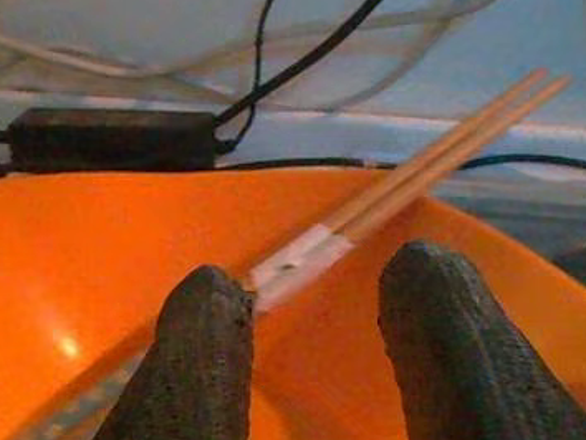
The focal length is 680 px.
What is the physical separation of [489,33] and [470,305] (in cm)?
39.7

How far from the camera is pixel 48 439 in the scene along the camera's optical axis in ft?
0.598

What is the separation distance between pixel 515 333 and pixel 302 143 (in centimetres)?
39.1

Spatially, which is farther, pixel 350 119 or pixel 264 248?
pixel 350 119

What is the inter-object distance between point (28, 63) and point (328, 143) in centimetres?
21.2

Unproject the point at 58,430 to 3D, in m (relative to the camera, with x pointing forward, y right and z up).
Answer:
(0.184, -0.066, -0.060)

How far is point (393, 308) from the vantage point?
97mm

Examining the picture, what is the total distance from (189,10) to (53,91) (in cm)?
11.1

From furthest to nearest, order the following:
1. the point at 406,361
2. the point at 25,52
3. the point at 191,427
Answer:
the point at 25,52, the point at 406,361, the point at 191,427

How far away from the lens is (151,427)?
65 mm

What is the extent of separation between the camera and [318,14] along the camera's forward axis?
0.430 metres

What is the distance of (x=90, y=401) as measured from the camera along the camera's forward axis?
0.617ft

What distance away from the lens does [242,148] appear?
18.01 inches

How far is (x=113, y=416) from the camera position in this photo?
69 mm

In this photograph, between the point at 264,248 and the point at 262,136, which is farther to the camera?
the point at 262,136

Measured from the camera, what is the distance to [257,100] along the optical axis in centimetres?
42.1

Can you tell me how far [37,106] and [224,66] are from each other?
13.4 centimetres

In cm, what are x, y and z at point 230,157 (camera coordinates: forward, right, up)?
(45.4, -4.2, 4.1)

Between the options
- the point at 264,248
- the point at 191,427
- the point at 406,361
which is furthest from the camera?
the point at 264,248

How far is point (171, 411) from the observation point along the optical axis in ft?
0.219

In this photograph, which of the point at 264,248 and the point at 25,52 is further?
the point at 25,52

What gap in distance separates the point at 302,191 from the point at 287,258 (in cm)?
4.3

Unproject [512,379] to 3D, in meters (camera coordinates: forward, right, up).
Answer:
(0.068, 0.022, -0.017)
